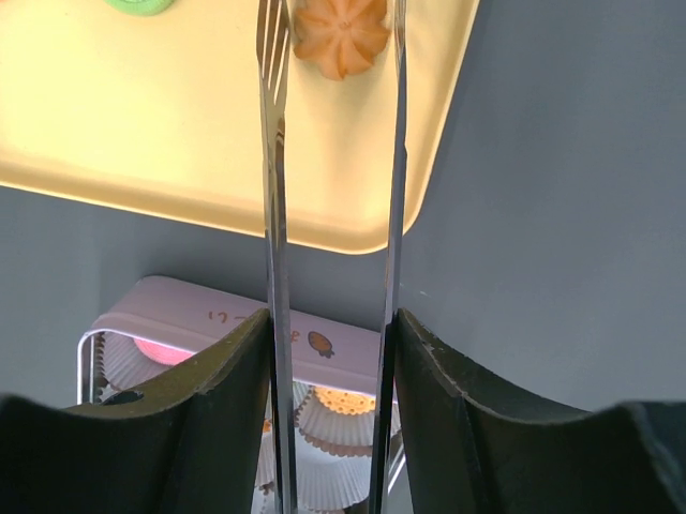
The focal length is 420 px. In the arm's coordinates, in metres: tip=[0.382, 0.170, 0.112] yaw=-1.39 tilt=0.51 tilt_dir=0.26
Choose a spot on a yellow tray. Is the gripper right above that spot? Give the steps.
Yellow tray: at (130, 112)
Going straight down, the gripper lands at: (341, 239)
Error right in the image ≈ -0.110 m
Error up in the image ≈ 0.065 m
Image right, in the arm's axes = (cos(yaw), sin(yaw)) = (cos(-1.39), sin(-1.39)) = (0.180, -0.984)
Image up, in the arm's axes = (-sin(yaw), cos(yaw)) = (0.984, 0.180)
Move = error right × image right + error up × image up = -0.110 × (0.180, -0.984) + 0.065 × (0.984, 0.180) = (0.044, 0.120) m
New position = tip + move = (0.382, 0.170) + (0.044, 0.120) = (0.426, 0.290) m
Length of the move = √(0.044² + 0.120²) = 0.128 m
Lined up (within 0.02 m)? 0.128 ≥ 0.02, so no
